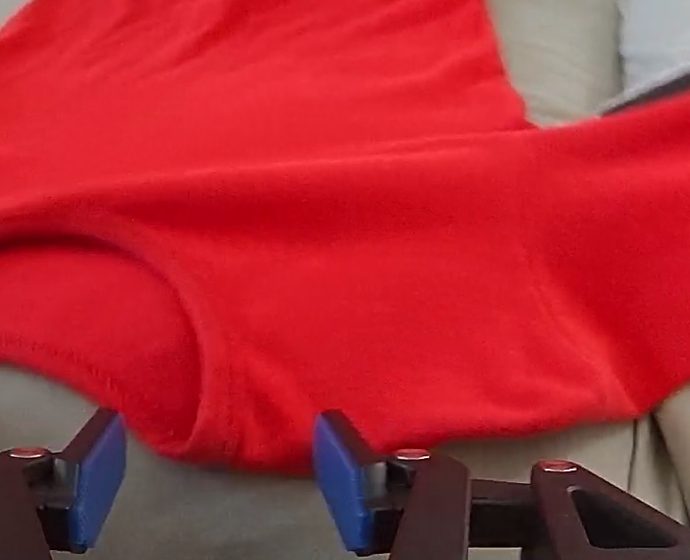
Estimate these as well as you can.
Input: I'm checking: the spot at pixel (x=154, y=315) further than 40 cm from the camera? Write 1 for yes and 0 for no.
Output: 0
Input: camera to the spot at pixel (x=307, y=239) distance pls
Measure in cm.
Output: 23.4
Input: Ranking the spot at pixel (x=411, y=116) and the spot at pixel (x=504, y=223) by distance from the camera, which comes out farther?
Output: spot at pixel (x=411, y=116)
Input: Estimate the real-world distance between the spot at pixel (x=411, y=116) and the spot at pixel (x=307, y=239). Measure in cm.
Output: 12.7
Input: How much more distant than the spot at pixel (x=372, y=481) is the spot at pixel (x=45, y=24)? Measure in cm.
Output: 34.1
